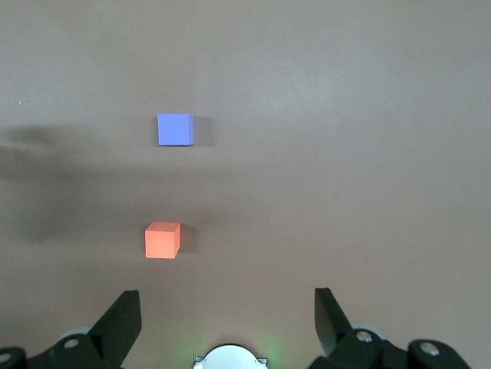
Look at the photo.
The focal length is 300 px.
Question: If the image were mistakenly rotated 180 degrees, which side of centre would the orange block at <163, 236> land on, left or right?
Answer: right

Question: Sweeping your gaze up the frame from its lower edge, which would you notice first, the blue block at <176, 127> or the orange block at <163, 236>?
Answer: the orange block

